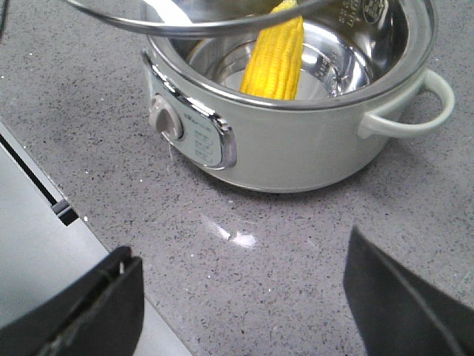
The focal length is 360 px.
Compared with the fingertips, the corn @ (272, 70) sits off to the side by 2.8 centimetres right.
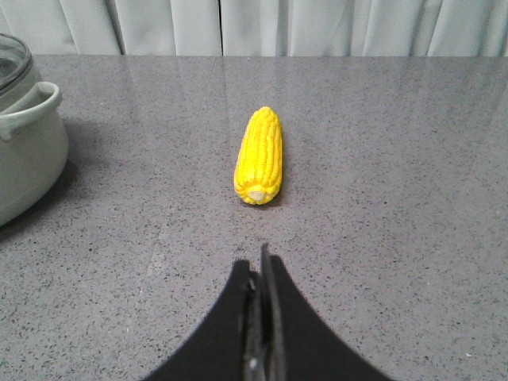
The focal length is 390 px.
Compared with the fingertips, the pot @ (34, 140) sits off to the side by 21.5 centimetres left.
